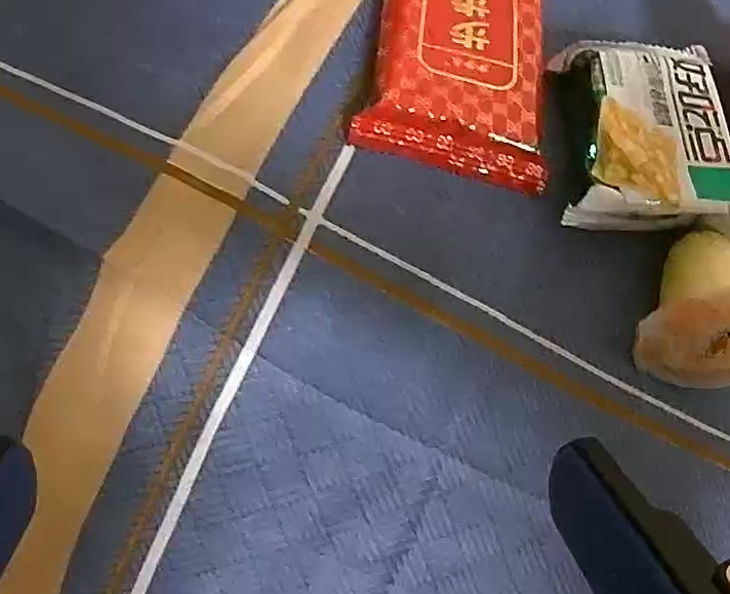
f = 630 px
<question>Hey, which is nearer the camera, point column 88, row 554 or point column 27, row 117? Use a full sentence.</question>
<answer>Between point column 27, row 117 and point column 88, row 554, the nearer to the camera turns out to be point column 88, row 554.</answer>
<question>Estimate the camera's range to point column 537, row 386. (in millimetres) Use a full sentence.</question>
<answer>Relative to the camera, point column 537, row 386 sits at a depth of 172 mm.</answer>
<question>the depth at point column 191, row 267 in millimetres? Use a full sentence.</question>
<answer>In this image, the depth of point column 191, row 267 is roughly 164 mm.</answer>
